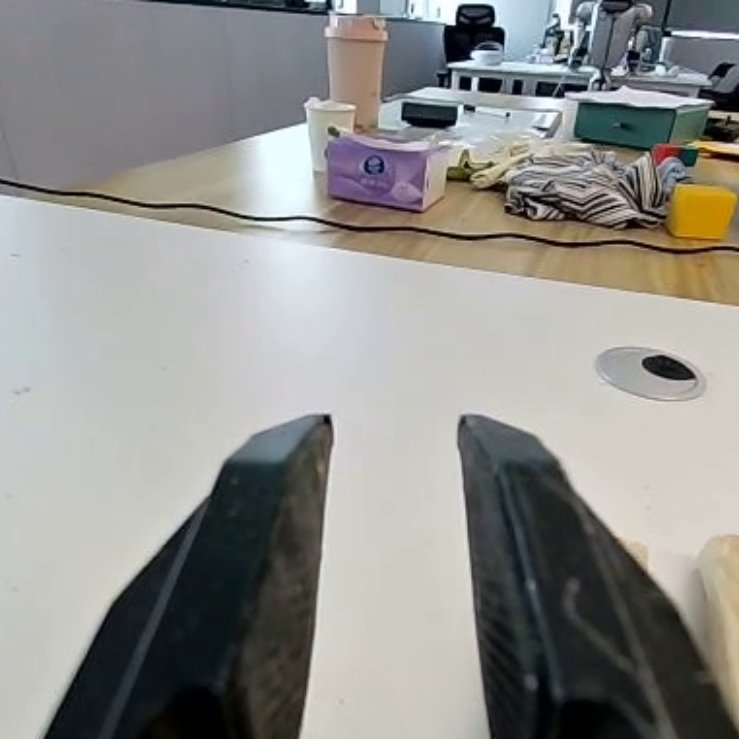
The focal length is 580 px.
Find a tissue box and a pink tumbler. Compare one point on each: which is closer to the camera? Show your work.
Tissue box: pixel (373, 169), depth ≈ 66.8 cm
Pink tumbler: pixel (355, 37), depth ≈ 86.2 cm
Comparison: 66.8 < 86.2
Closer to the camera: tissue box
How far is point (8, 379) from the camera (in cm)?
30.6
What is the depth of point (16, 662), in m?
0.176
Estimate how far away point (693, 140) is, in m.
1.058
